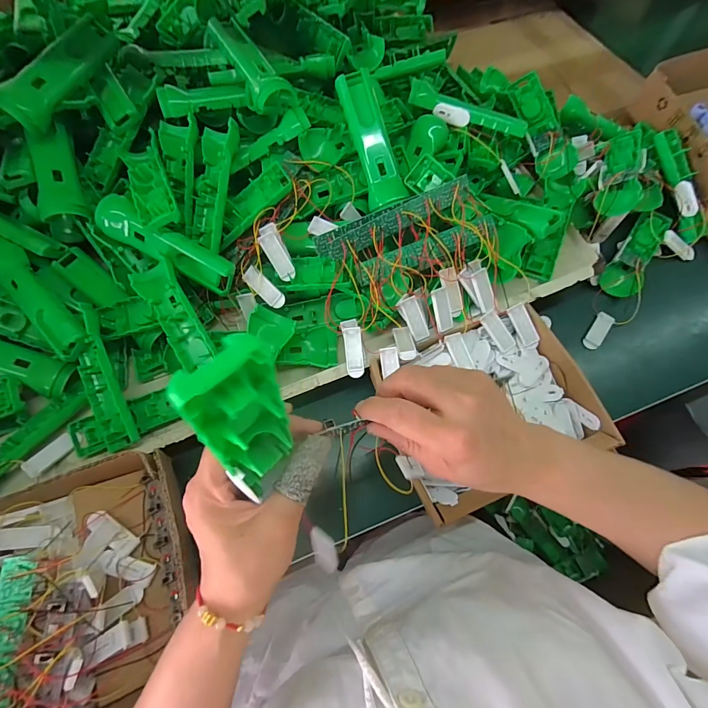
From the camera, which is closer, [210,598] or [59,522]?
[210,598]

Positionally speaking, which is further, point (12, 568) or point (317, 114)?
point (317, 114)

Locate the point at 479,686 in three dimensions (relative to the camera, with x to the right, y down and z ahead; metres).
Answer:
(0.067, 0.178, 0.197)

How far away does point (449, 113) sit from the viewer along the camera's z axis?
1.525 feet

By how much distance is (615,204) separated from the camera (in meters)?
0.47

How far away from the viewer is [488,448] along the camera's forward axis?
221 mm

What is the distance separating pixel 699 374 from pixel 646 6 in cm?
76.5

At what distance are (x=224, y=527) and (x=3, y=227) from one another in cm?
46.8

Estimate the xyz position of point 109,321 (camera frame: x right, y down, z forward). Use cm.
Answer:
(-27.9, -3.7, 42.0)

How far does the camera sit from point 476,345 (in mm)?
439

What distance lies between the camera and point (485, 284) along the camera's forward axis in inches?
16.90

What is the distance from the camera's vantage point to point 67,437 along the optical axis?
16.10 inches

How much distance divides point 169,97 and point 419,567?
22.78 inches

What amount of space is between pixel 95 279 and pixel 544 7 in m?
0.88

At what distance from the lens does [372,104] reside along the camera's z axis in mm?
406

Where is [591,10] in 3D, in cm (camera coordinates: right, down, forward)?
(43.8, -63.5, 68.1)

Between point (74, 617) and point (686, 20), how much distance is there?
1385mm

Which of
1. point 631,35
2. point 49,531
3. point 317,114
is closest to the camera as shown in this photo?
point 49,531

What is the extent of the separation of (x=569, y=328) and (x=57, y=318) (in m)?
0.61

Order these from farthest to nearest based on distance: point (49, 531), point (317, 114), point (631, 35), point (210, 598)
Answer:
1. point (631, 35)
2. point (317, 114)
3. point (49, 531)
4. point (210, 598)

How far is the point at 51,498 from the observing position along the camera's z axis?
1.236 feet

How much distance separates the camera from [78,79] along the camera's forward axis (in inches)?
15.74

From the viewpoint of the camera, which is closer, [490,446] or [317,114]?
[490,446]
